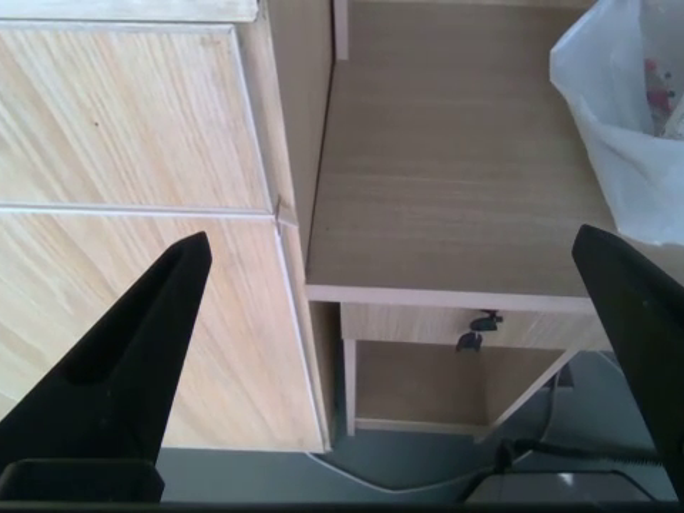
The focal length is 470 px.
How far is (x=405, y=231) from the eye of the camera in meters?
0.427

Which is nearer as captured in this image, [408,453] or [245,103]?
[245,103]

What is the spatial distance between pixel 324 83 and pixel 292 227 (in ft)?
0.707

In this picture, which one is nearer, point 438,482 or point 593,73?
point 593,73

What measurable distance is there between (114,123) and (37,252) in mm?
167

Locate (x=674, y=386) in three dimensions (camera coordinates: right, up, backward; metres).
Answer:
(0.062, -0.024, -0.089)

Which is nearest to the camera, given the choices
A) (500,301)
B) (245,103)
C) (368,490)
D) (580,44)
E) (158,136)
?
(245,103)

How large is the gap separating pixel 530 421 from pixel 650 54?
0.732m

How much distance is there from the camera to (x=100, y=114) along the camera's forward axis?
0.805 ft

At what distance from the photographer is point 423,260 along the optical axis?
0.410 meters

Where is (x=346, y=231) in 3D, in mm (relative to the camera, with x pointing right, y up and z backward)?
(4, 21, -428)

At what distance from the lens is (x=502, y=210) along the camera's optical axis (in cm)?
44.1

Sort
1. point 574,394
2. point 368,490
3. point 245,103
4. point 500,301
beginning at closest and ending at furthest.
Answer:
point 245,103, point 500,301, point 368,490, point 574,394

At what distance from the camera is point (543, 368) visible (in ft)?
2.044

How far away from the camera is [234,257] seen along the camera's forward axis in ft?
1.141

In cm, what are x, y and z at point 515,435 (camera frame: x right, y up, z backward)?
(35.4, -36.8, -97.1)

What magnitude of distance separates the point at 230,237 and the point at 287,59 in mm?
122

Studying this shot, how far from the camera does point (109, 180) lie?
286mm

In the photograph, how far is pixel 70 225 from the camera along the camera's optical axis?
326mm

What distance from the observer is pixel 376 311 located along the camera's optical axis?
457 millimetres

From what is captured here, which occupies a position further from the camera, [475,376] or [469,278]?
[475,376]

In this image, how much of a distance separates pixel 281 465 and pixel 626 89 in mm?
856

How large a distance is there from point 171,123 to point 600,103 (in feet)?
1.402
